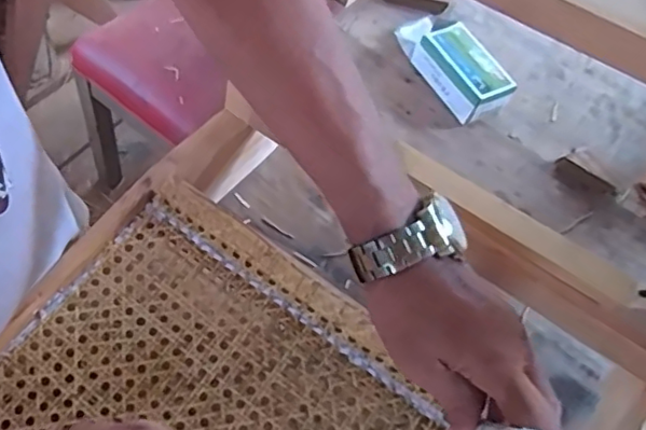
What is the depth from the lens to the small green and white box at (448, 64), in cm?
82.5
